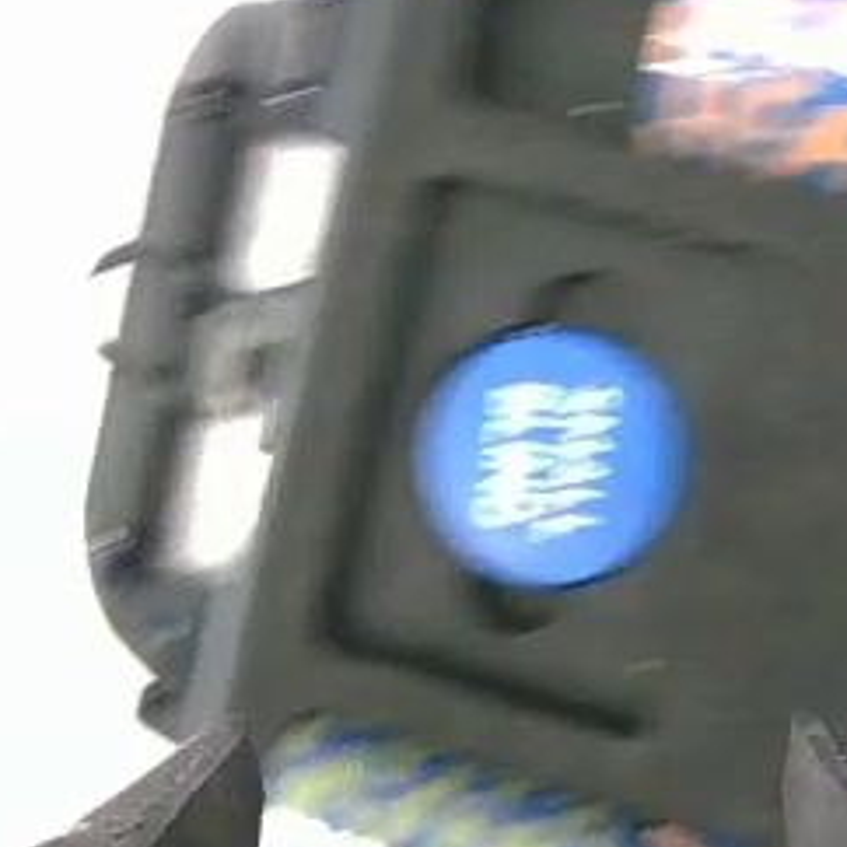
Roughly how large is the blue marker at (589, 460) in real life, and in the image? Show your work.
Physical size ≈ 5.2 cm
Endpoints: (414, 460), (684, 460)
Size in the image = 684 - 414 = 270 px
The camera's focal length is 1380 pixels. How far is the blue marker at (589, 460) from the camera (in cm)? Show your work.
Distance from the camera = focal length * physical size / size in the image = 1380 * 5.2 / 270 = 26.6 cm
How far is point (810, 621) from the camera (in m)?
0.246
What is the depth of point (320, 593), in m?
0.263
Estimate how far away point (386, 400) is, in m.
0.261
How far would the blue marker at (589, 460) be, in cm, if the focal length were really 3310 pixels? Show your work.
Distance from the camera = focal length * physical size / size in the image = 3310 * 5.2 / 270 = 63.7 cm
